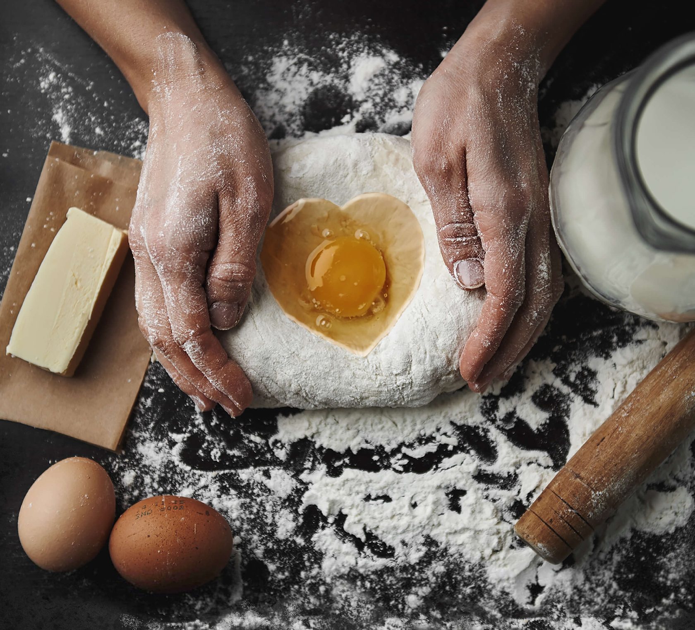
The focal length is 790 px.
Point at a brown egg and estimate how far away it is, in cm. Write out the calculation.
Location: (169, 544)
Edges: (108, 547), (231, 540)
Apparent size = √((231 - 108)² + (547 - 540)²) = 123 px
Actual size ≈ 5.8 cm
Depth = focal length × actual size / apparent size = 790 × 5.8 / 123 = 37.3 cm
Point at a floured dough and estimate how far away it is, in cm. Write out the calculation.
Location: (411, 336)
Edges: (354, 405), (356, 133)
Apparent size = √((356 - 354)² + (405 - 133)²) = 272 px
Actual size ≈ 13.0 cm
Depth = focal length × actual size / apparent size = 790 × 13.0 / 272 = 37.8 cm
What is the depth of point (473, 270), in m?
0.369
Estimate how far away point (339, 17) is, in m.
0.418
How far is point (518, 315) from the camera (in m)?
0.372
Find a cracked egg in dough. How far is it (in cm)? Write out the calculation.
Location: (345, 266)
Edges: (263, 268), (422, 265)
Apparent size = √((422 - 263)² + (268 - 265)²) = 159 px
Actual size ≈ 7.8 cm
Depth = focal length × actual size / apparent size = 790 × 7.8 / 159 = 38.8 cm
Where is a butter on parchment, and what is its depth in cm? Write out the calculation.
Location: (68, 294)
Edges: (36, 365), (101, 220)
Apparent size = √((101 - 36)² + (365 - 220)²) = 159 px
Actual size ≈ 8.1 cm
Depth = focal length × actual size / apparent size = 790 × 8.1 / 159 = 40.2 cm
